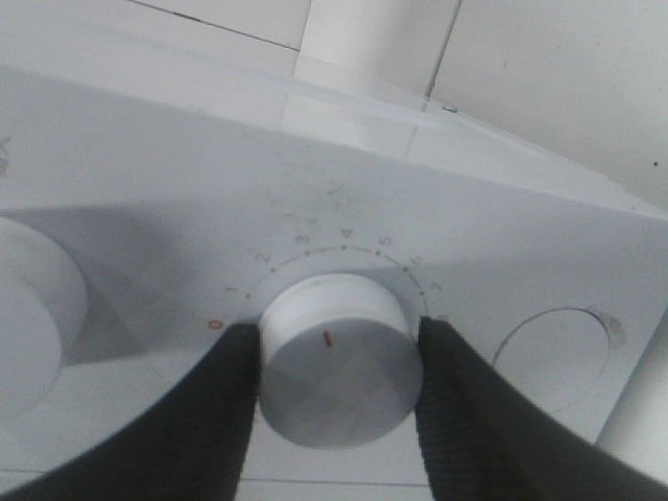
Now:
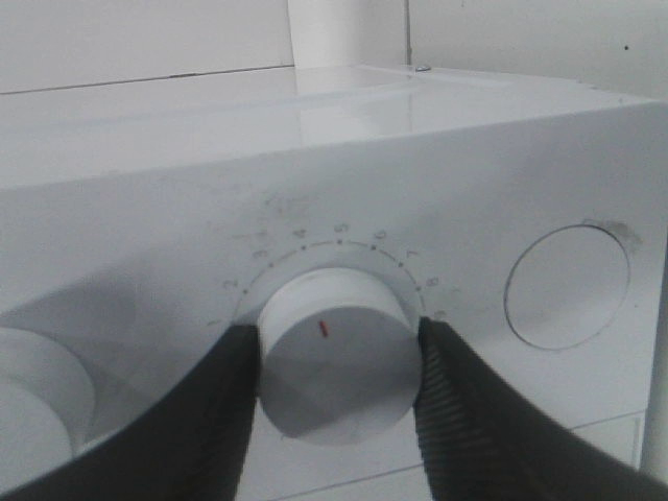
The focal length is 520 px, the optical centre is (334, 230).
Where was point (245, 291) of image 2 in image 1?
[273, 270]
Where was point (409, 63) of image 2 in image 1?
[429, 96]
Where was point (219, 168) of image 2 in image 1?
[300, 144]
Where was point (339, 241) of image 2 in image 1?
[378, 253]
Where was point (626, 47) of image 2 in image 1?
[656, 163]
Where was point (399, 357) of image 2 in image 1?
[402, 381]
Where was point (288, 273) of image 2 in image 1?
[319, 266]
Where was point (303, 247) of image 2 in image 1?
[343, 247]
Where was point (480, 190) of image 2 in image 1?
[517, 250]
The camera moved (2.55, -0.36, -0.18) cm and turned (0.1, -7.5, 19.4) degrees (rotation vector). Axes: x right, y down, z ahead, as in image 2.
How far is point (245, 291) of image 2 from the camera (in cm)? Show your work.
Match in image 1: (273, 270)
Lens distortion: small
Corrected for the turn = (273, 270) rotated by (-0.1, 7.5, -19.4) degrees = (357, 277)
Disparity in x = 357 - 245 = 112 px
Pixels from centre = 357 - 334 = 23 px
Depth = (focal length * move right - pixels from centre * move ahead) / disparity = (520 * 2.55 - 23 * (-0.18)) / 112 = (1326 - (-4.14)) / 112 = 1330.14 / 112 = 11.9 cm
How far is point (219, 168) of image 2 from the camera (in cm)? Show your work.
Match in image 1: (300, 144)
Lens distortion: small
Corrected for the turn = (300, 144) rotated by (-0.1, 7.5, -19.4) degrees = (340, 150)
Disparity in x = 340 - 219 = 121 px
Pixels from centre = 340 - 334 = 6 px
Depth = (focal length * move right - pixels from centre * move ahead) / disparity = (520 * 2.55 - 6 * (-0.18)) / 121 = (1326 - (-1.08)) / 121 = 1327.08 / 121 = 11.0 cm
